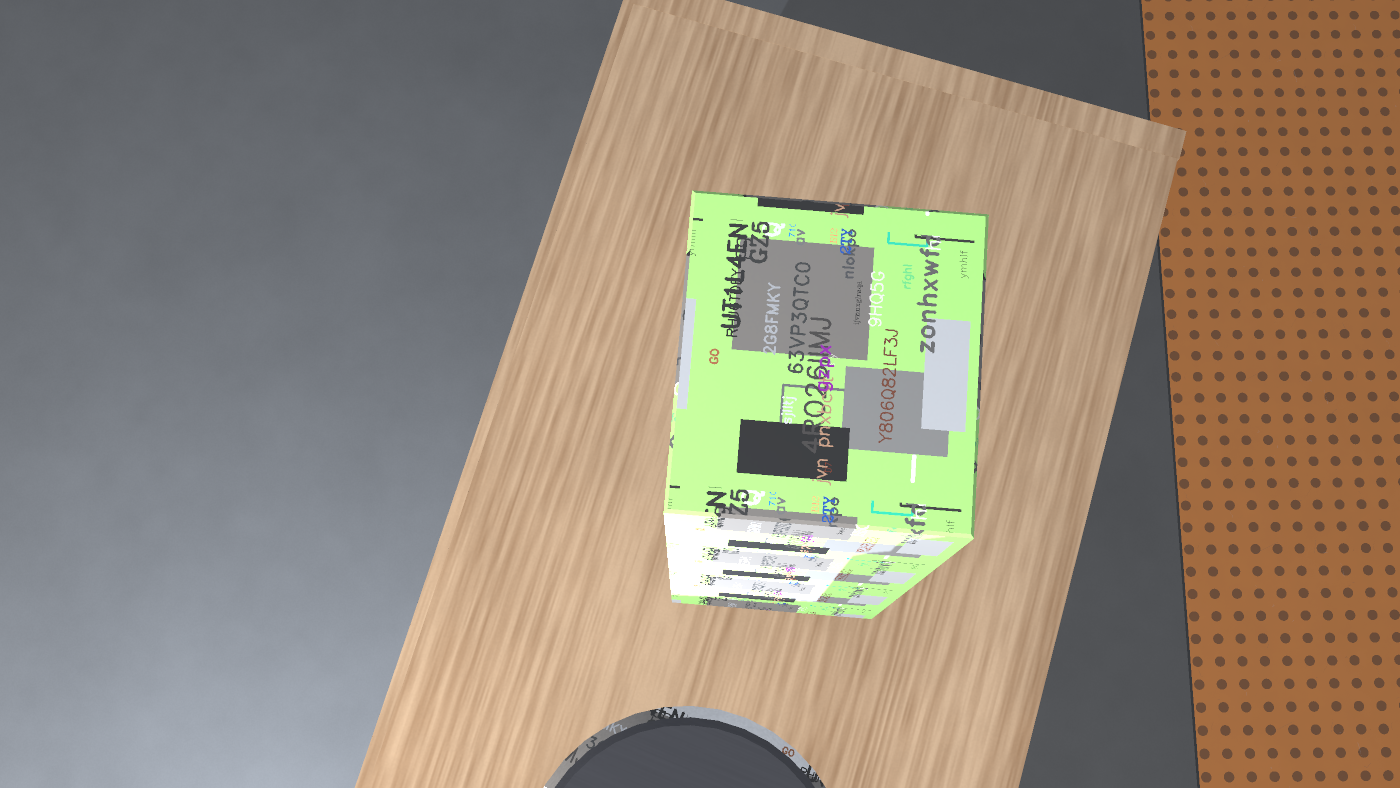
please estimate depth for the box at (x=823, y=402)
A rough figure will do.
Approximately 353 mm.
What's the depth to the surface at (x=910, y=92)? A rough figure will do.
Depth: 582 mm.
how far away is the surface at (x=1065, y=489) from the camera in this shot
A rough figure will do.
Maybe 551 mm.
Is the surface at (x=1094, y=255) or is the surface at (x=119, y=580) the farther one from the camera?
Probably the surface at (x=119, y=580).
